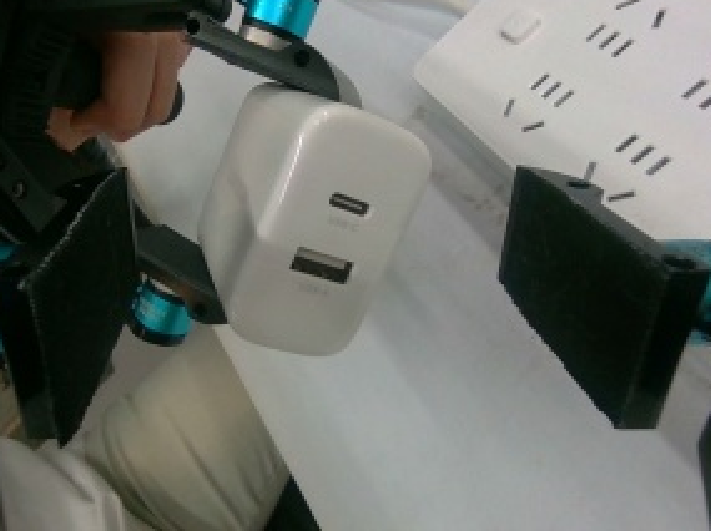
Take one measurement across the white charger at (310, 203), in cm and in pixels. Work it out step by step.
True size ≈ 4.9 cm
Edges: (257, 340), (349, 105)
Size in pixels = √((349 - 257)² + (340 - 105)²) = 252 px
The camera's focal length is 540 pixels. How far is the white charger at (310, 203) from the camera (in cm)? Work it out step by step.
Distance from the camera = focal length · true size / size in pixels = 540 · 4.9 / 252 = 10.5 cm
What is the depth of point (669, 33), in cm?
18.4
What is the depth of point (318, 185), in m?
0.099
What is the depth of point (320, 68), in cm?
11.8
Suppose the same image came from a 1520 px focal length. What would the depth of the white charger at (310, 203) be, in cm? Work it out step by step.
Distance from the camera = focal length · true size / size in pixels = 1520 · 4.9 / 252 = 29.6 cm
